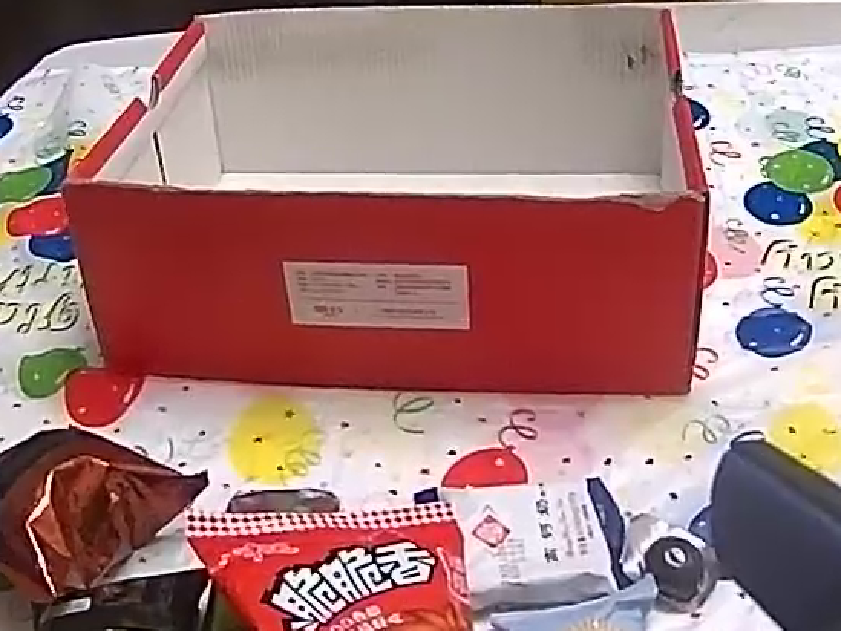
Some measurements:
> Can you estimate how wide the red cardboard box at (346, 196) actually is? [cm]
27.7
